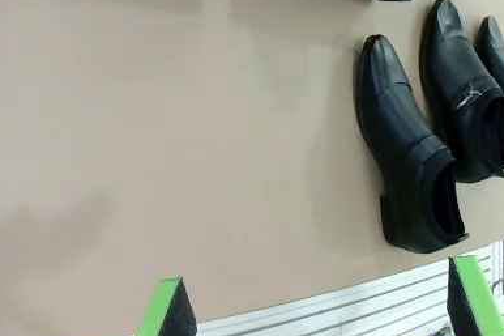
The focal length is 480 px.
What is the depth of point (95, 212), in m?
0.375
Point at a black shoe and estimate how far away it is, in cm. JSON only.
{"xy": [419, 209], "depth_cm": 52.7}
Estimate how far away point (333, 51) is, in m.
0.554
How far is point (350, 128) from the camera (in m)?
0.567
